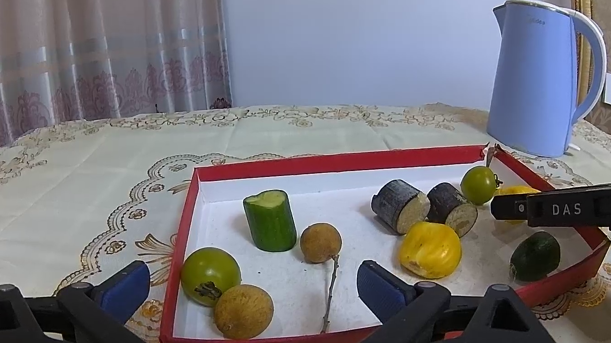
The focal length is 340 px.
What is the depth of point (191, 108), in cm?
125.1
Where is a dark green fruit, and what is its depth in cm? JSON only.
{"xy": [535, 257], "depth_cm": 16.5}
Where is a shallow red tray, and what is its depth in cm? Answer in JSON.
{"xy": [185, 226], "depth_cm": 23.1}
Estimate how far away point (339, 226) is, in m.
0.26
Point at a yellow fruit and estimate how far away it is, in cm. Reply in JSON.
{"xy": [430, 250], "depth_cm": 19.4}
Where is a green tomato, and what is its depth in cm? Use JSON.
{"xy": [211, 275], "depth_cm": 17.9}
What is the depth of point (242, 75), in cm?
131.1
